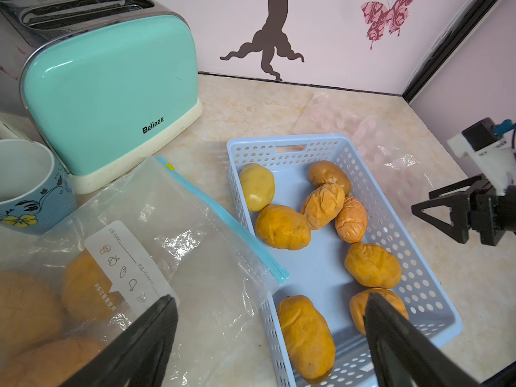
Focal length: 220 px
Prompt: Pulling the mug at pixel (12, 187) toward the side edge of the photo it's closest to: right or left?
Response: left

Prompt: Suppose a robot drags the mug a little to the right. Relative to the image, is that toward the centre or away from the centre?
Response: toward the centre

